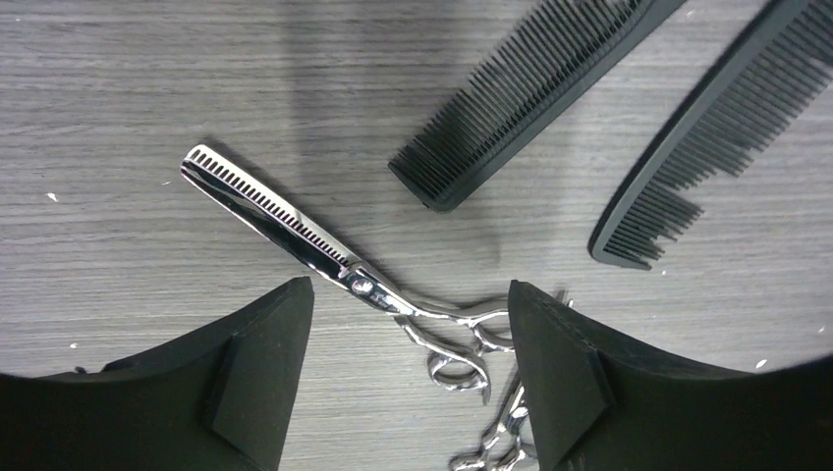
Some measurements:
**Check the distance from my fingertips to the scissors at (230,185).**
67mm

